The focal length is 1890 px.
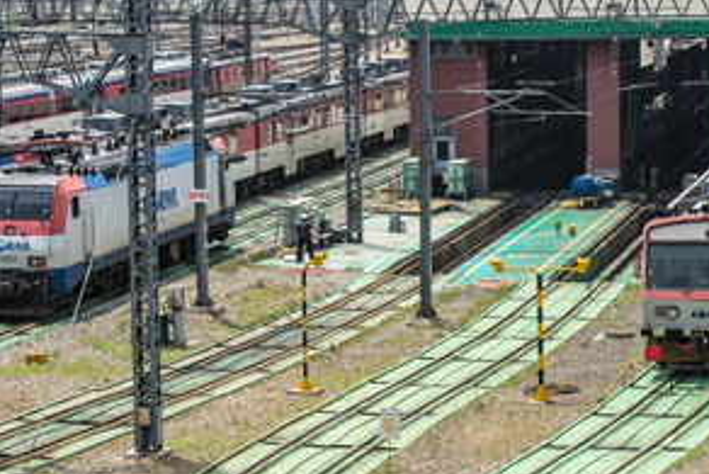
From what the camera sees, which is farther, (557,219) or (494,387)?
(557,219)

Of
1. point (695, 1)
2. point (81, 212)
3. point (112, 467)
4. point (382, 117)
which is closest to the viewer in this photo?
point (112, 467)

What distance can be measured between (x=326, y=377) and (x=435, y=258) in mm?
12453

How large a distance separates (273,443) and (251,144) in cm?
2757

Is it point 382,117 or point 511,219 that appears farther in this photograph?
point 382,117

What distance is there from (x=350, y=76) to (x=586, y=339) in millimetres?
15111

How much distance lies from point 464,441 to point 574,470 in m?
2.41

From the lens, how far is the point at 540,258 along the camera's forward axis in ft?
145

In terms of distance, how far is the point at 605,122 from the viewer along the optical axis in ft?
177

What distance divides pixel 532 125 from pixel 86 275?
30438mm

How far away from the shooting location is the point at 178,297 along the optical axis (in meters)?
37.9

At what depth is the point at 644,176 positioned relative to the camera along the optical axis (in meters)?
57.0

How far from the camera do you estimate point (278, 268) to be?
4426 cm

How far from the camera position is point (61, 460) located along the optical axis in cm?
2743

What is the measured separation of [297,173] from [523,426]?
3152cm

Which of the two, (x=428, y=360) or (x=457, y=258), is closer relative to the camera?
(x=428, y=360)

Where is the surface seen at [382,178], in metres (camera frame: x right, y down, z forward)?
(0.89, -1.84, 59.96)

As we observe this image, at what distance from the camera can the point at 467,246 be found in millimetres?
47065

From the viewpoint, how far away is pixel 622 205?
5215 centimetres

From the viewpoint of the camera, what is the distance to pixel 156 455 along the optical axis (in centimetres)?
2753

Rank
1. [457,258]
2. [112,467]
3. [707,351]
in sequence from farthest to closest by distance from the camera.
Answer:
[457,258] → [707,351] → [112,467]

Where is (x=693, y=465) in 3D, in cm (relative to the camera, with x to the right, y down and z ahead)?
(475, 320, 2618)

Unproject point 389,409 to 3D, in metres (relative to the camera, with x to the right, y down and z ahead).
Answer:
(0.50, 2.46, 26.85)
